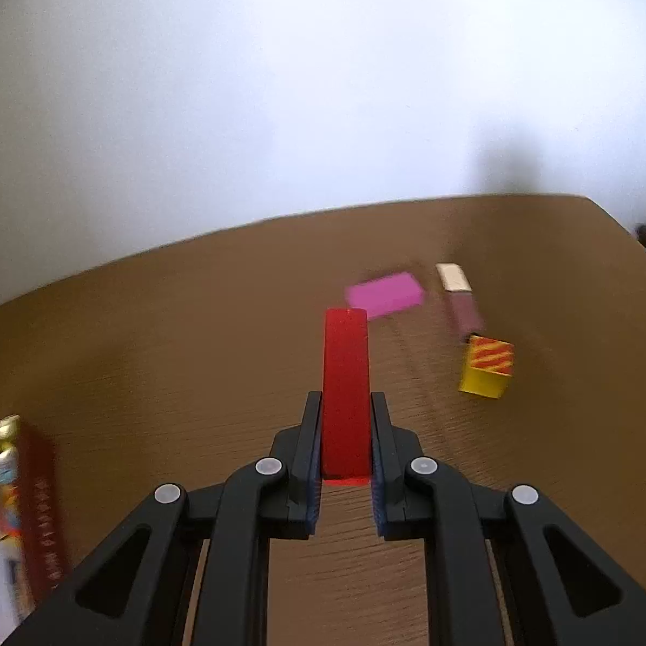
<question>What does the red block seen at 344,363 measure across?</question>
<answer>Something like 1.5 cm.</answer>
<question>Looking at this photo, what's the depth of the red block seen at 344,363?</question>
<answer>Estimated at 10.9 cm.</answer>
